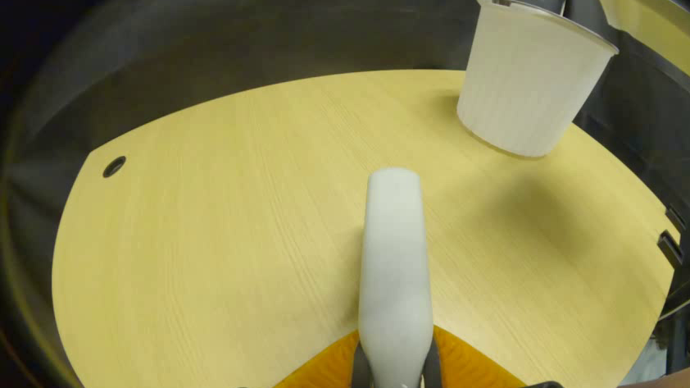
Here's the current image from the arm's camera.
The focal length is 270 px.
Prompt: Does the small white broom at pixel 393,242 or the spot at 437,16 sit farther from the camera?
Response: the spot at 437,16

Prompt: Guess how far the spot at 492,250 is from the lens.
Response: 19.5 centimeters

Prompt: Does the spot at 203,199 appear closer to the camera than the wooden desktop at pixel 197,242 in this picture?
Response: no

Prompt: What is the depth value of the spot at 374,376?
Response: 9.1 centimeters

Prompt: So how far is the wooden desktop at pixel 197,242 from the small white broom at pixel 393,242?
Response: 17.8 centimeters

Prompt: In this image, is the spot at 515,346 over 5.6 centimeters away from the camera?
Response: yes

